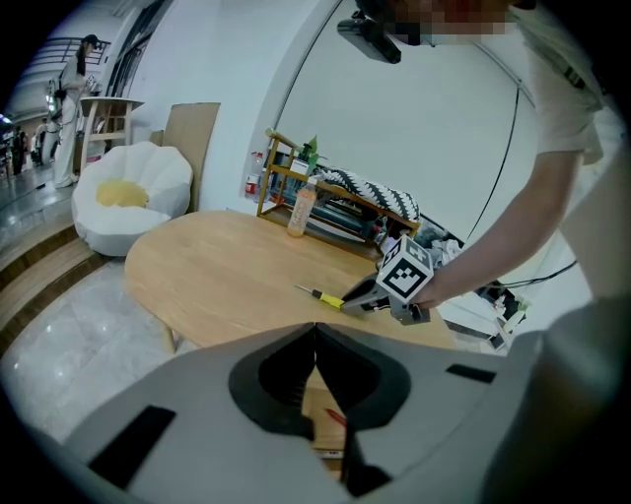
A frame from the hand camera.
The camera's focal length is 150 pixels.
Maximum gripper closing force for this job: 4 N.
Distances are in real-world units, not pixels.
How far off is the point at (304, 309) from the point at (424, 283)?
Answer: 22.7 centimeters
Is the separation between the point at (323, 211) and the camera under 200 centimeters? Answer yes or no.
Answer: Yes
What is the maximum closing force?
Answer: The maximum closing force is 4 N.
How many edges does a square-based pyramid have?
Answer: A square-based pyramid has eight edges.
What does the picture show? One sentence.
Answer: A person uses a hand-held gripper with a marker cube on it to reach for a tool on a wooden table, seen from another gripper's camera.
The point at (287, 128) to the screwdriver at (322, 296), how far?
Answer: 113.3 centimeters
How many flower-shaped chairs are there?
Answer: Just one
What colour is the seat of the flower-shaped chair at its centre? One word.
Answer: Yellow
